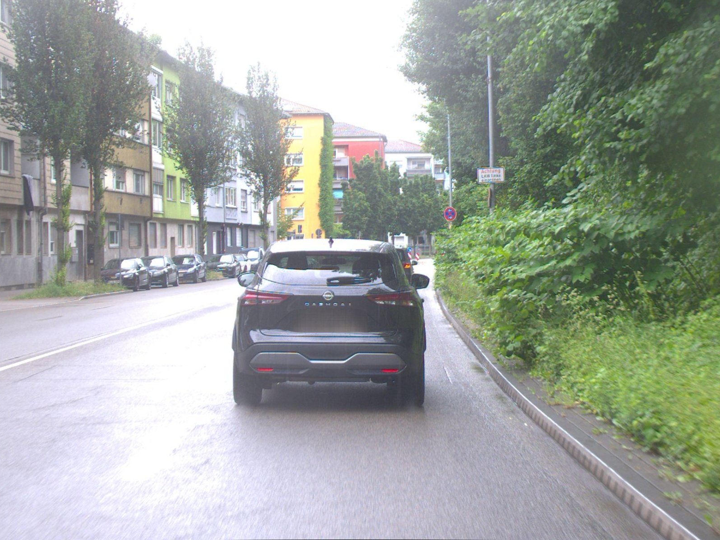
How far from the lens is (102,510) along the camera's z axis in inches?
350

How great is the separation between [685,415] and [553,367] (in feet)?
24.4

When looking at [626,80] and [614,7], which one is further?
[626,80]

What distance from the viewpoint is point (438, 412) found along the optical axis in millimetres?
13540

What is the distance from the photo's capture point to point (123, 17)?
59.5m

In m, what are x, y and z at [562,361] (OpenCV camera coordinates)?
(2.02, 0.91, 15.41)

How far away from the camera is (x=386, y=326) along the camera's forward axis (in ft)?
44.6

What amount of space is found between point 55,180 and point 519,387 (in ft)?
170

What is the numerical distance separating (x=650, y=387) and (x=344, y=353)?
3.36m

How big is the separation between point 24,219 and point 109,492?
2115 inches

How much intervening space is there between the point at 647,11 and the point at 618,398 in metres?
6.12

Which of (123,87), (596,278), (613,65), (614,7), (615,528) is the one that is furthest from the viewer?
(123,87)

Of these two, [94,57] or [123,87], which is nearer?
[94,57]

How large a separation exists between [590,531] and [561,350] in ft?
23.8

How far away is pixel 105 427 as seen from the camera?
12957mm

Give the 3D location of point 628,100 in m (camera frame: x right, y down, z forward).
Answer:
(2.83, -1.77, 16.26)

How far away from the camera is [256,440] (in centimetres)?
1190

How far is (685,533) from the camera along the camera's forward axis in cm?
796

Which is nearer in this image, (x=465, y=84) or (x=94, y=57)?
(x=465, y=84)

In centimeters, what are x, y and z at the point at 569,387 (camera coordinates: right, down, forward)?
(201, 112, 1485)

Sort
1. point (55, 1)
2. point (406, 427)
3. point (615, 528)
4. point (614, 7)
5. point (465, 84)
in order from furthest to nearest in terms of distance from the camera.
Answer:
point (55, 1), point (465, 84), point (614, 7), point (406, 427), point (615, 528)

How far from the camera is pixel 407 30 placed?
47.0 m

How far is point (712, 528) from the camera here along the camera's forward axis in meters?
7.80
